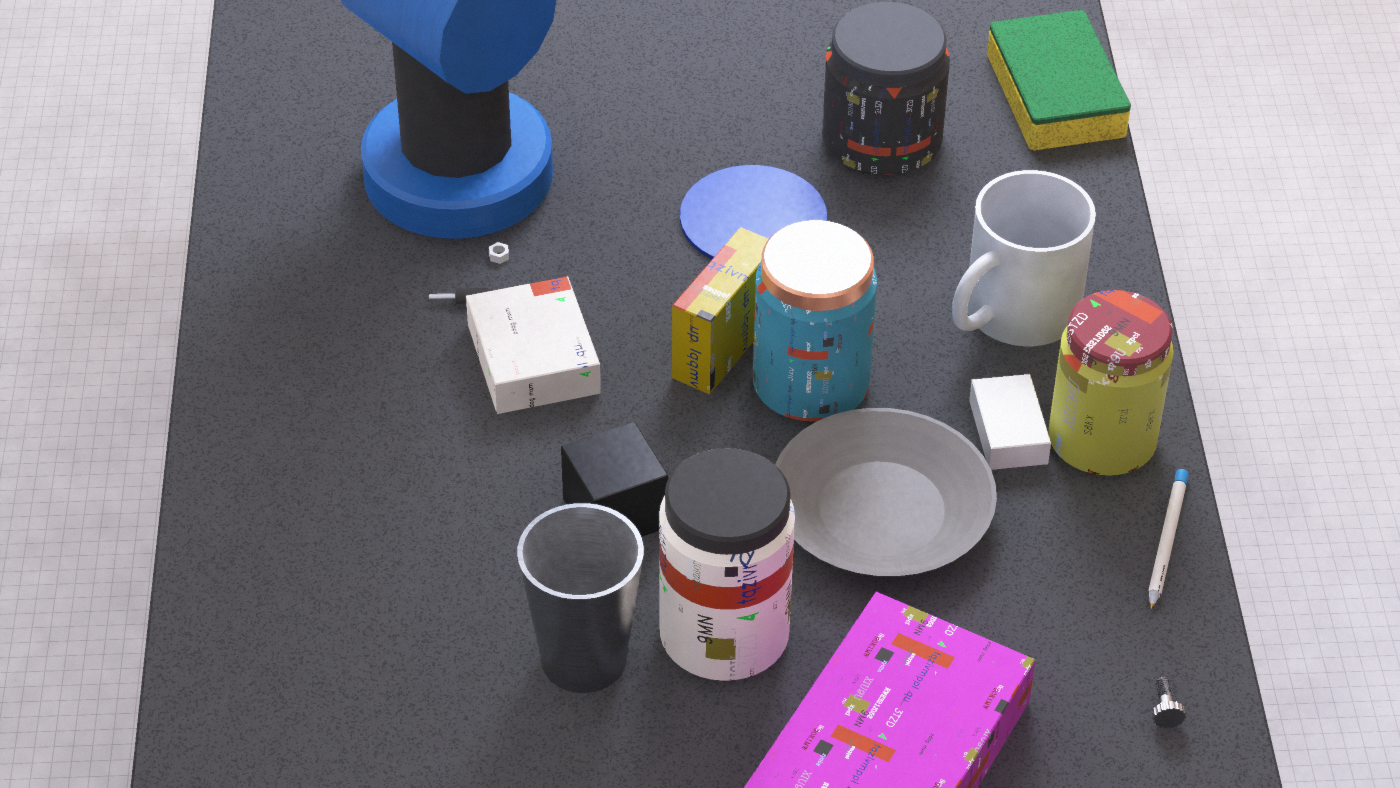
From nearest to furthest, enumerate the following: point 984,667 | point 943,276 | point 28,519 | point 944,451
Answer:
point 984,667
point 944,451
point 943,276
point 28,519

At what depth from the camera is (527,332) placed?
187.2 cm

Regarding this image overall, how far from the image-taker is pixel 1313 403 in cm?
273.1

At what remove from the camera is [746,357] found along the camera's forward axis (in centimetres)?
189.9

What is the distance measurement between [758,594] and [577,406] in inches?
10.37

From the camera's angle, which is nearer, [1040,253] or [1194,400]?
[1040,253]

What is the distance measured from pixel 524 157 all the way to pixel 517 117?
0.042m

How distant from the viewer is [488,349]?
6.106 ft

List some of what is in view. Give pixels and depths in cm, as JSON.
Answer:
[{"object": "coaster", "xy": [746, 205], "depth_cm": 199.5}]

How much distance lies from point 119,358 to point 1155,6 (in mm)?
1189

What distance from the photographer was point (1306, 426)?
271.1 cm

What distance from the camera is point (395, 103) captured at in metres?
2.019

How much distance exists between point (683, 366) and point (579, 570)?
0.702 feet

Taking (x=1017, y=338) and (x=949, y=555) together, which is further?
(x=1017, y=338)

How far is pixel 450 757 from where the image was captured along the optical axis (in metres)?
1.672

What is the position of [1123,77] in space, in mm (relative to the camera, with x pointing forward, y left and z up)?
(3060, -451, 337)

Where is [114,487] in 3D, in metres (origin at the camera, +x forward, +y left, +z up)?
(2.644, 0.538, -0.086)

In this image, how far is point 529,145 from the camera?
1.990 meters
